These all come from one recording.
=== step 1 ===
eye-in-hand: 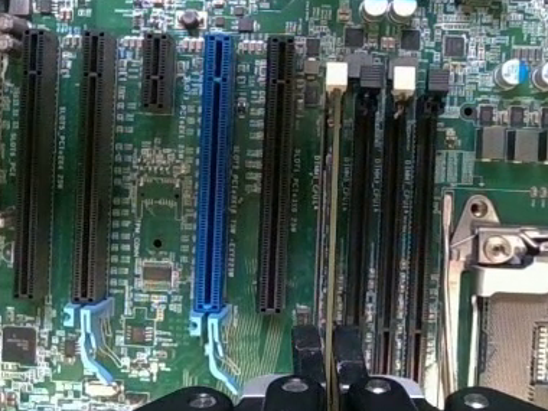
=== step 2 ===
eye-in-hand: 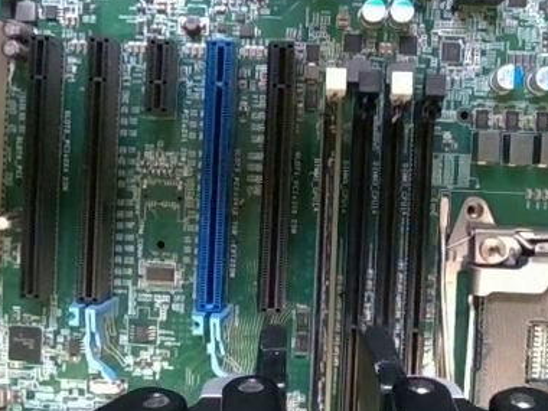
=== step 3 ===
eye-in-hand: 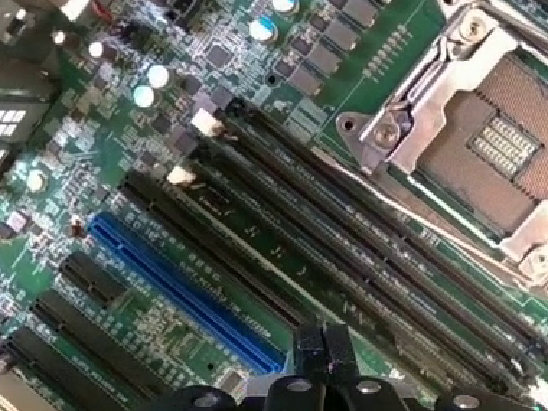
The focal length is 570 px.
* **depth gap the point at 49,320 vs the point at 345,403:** 10.9 centimetres.
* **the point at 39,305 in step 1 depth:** 19.7 centimetres.
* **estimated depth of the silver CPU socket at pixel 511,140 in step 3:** 19.6 centimetres.
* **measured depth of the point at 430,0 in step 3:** 19.4 centimetres.
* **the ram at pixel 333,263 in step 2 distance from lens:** 19.3 centimetres.
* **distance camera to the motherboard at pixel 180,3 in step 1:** 19.0 centimetres.
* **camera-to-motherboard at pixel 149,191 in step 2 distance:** 19.8 centimetres.
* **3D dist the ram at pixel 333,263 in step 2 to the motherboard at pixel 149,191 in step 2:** 6.8 centimetres.
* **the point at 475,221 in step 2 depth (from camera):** 19.1 centimetres.
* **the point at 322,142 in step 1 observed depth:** 18.8 centimetres.
